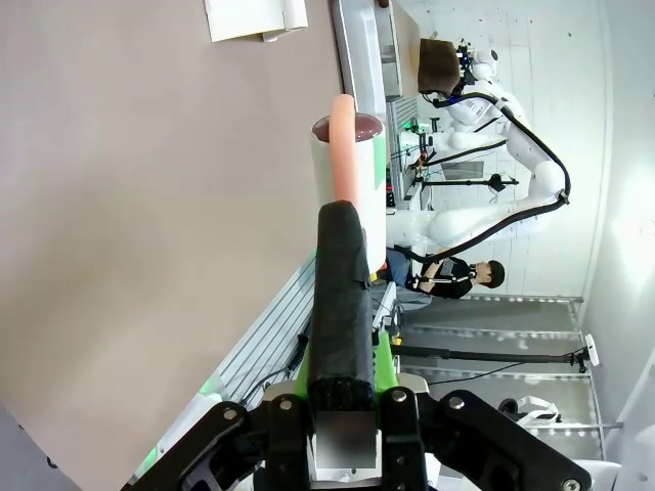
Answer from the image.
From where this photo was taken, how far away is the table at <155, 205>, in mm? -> 308 mm
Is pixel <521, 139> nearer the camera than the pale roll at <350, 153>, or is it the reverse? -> the pale roll at <350, 153>
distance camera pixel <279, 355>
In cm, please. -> 82.3 cm
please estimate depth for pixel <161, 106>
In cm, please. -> 30.0 cm
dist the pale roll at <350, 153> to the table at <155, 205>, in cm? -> 21.7 cm
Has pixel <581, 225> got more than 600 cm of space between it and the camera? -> no
